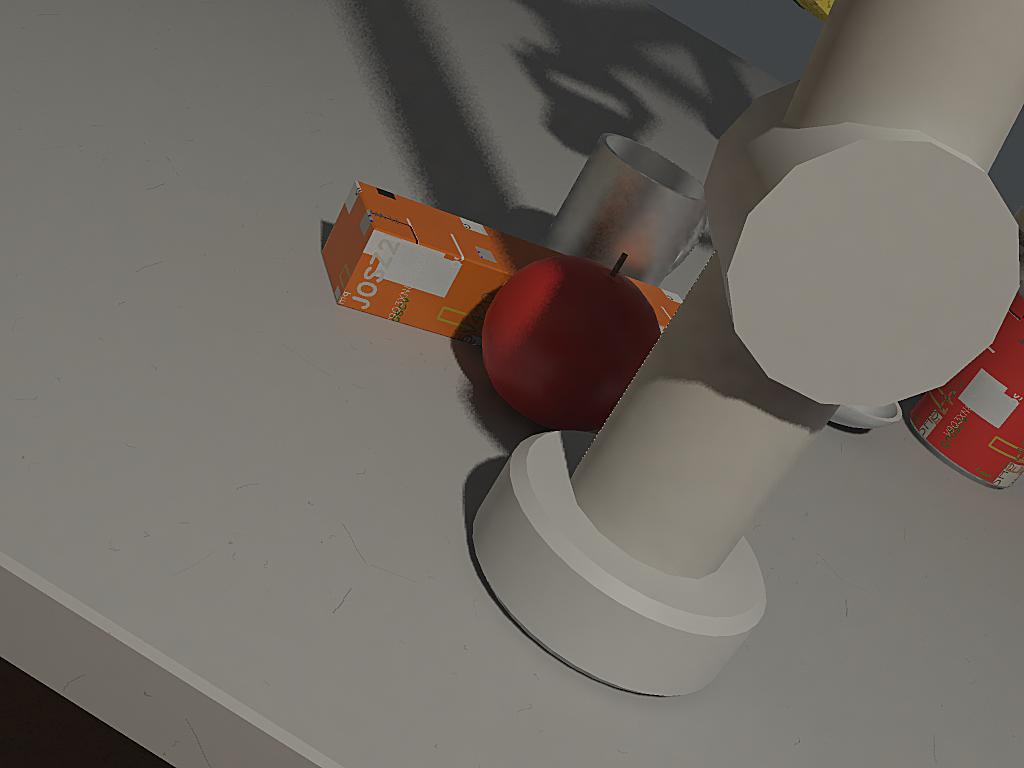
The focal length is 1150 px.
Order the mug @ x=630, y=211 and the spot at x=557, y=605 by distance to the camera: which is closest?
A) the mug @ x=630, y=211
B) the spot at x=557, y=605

B

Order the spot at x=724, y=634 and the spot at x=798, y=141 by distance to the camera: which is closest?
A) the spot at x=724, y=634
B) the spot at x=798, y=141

B

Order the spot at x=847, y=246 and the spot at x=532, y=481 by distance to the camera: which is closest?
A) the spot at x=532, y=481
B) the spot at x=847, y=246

B

